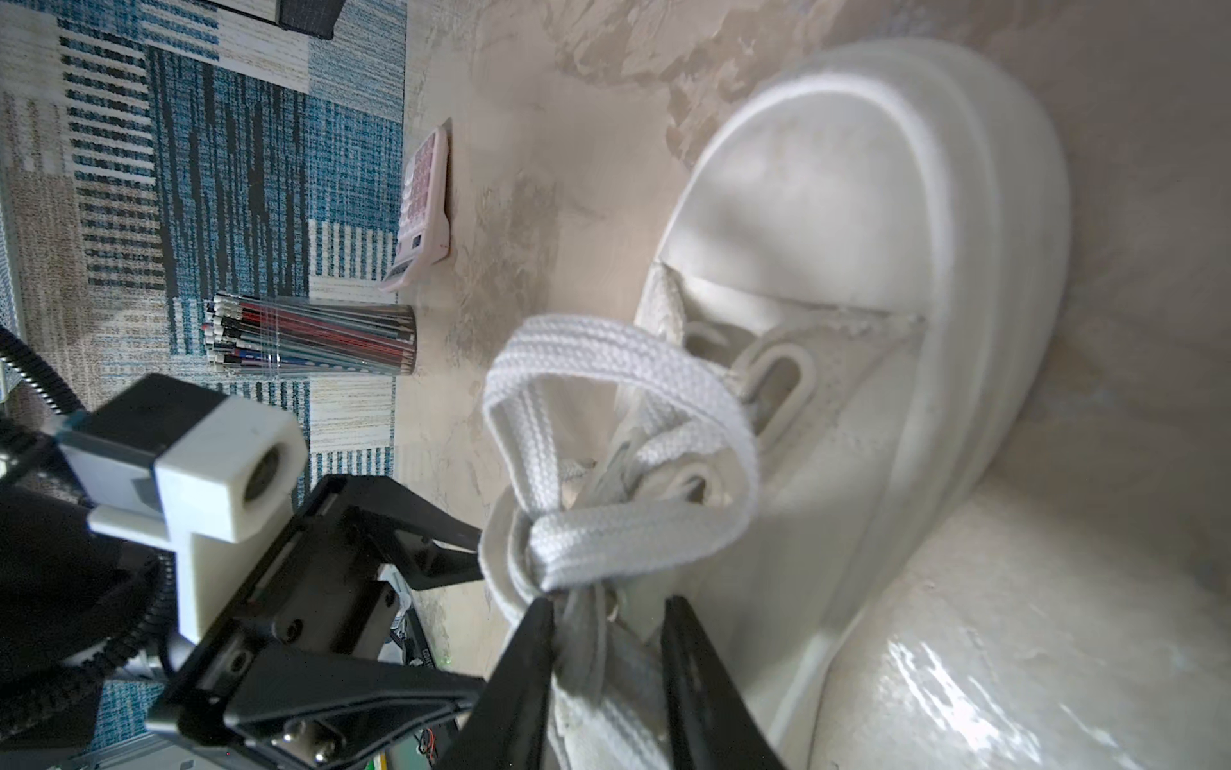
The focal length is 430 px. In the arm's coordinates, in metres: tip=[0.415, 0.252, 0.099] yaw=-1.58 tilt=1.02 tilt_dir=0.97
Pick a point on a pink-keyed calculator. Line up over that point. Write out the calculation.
Pink-keyed calculator: pixel (424, 199)
Where the gripper would land: (603, 627)
Offset right in the picture ≈ -0.344 m
Offset up in the picture ≈ 0.215 m
Picture right, in the arm's axes = (cos(yaw), sin(yaw)) = (cos(-1.58), sin(-1.58)) = (-0.009, -1.000)
Picture up, in the arm's axes = (-sin(yaw), cos(yaw)) = (1.000, -0.009)
Move = offset right × picture right + offset up × picture up = -0.344 × (-0.009, -1.000) + 0.215 × (1.000, -0.009) = (0.218, 0.342) m
Target = tip + move = (0.415, 0.252) + (0.218, 0.342) = (0.633, 0.594) m
Distance to move = √(0.218² + 0.342²) = 0.406 m
Lined up already (within 0.02 m)? 0.406 ≥ 0.02, so no
